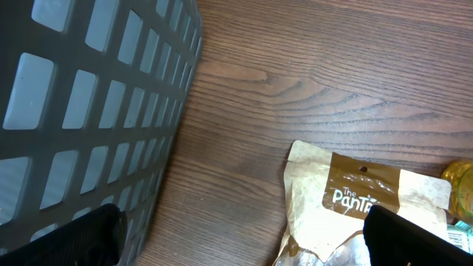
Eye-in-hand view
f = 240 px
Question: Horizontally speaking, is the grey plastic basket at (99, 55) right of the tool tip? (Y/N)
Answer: N

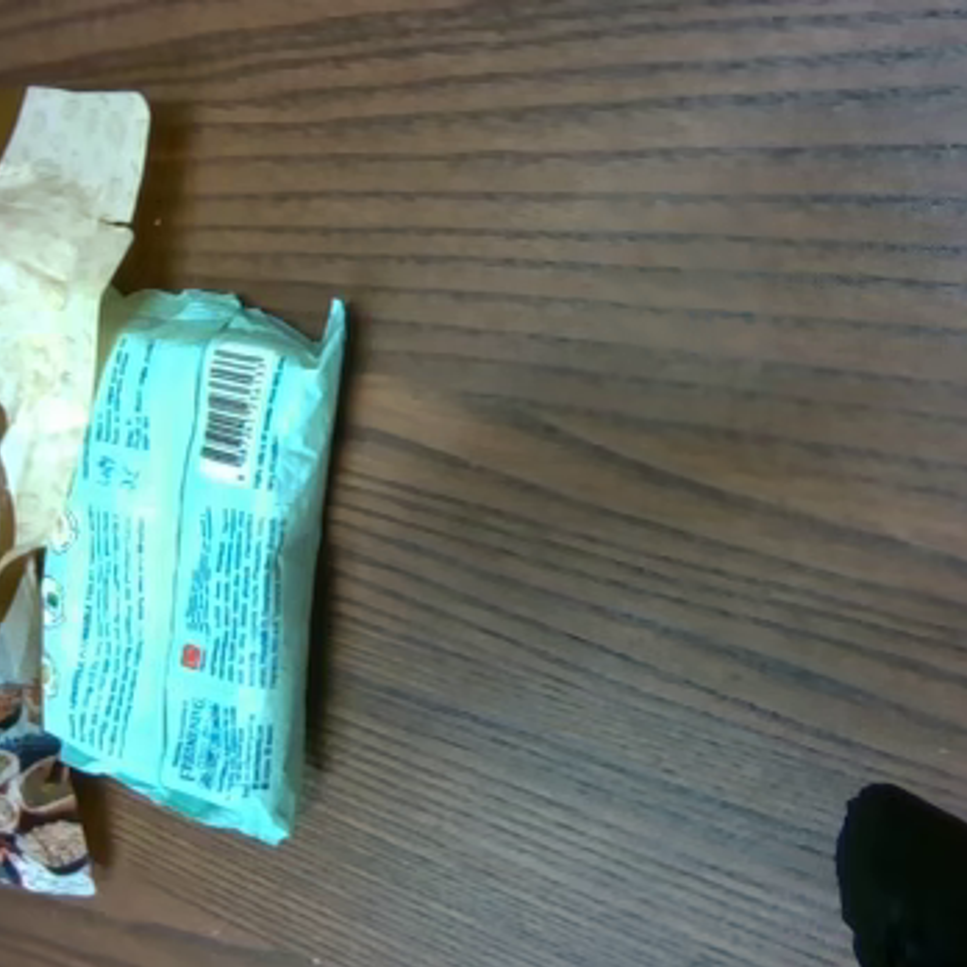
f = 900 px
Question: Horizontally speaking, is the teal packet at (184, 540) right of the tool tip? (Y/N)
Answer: N

